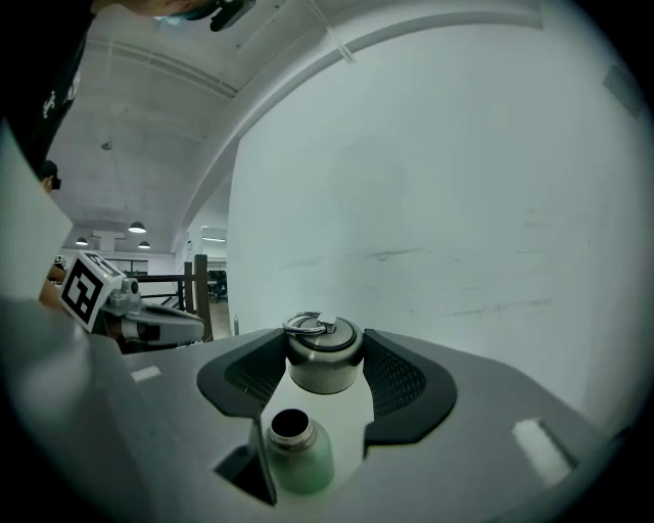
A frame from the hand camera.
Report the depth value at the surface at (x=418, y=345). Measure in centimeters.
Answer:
approx. 6.3 centimeters
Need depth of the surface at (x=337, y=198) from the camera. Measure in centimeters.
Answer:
approx. 45.3 centimeters
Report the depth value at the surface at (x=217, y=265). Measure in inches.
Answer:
approx. 175.8 inches
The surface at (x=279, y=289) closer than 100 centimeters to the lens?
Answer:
yep
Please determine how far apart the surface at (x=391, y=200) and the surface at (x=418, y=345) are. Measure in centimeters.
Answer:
approx. 37.5 centimeters
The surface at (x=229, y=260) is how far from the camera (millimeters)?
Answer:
approx. 876 millimeters
